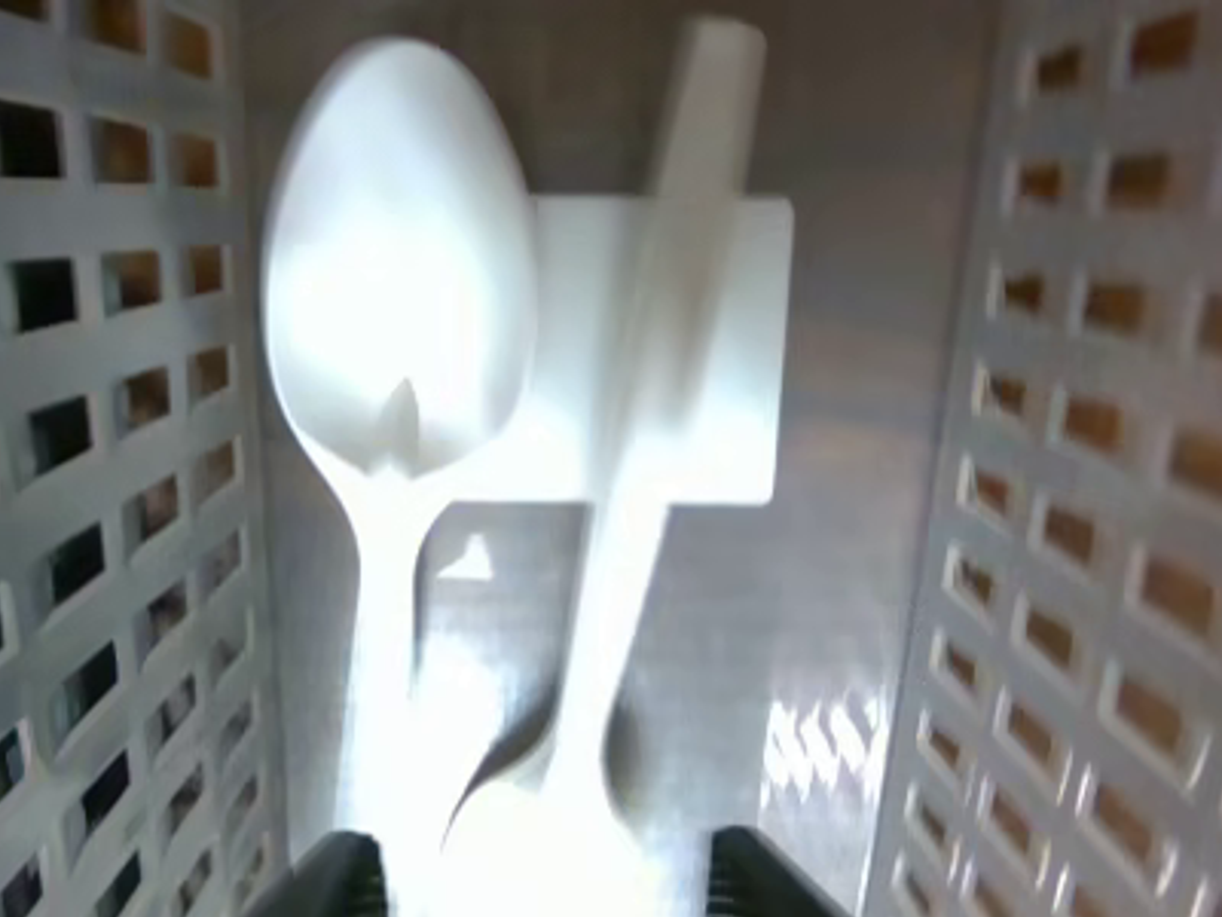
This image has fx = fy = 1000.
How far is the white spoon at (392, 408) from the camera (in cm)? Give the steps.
True size: about 3.2 cm
Endpoints: (285, 408), (511, 408)
Size in pixels = 511 - 285 = 226 px
Depth = focal length * true size / size in pixels = 1000 * 3.2 / 226 = 14.2 cm
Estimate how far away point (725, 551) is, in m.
0.16
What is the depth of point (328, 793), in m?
0.17
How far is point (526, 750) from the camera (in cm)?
17.2
